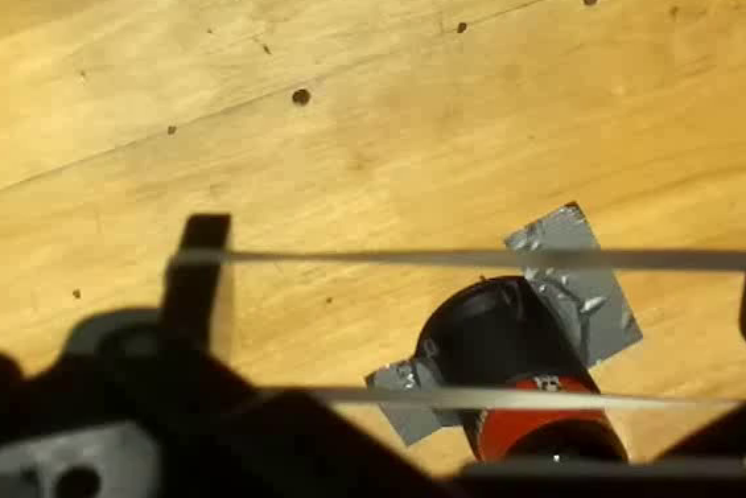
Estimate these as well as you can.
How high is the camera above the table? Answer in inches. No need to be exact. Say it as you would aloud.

Eighteen inches

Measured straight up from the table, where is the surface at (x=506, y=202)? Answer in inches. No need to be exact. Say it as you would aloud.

Zero inches

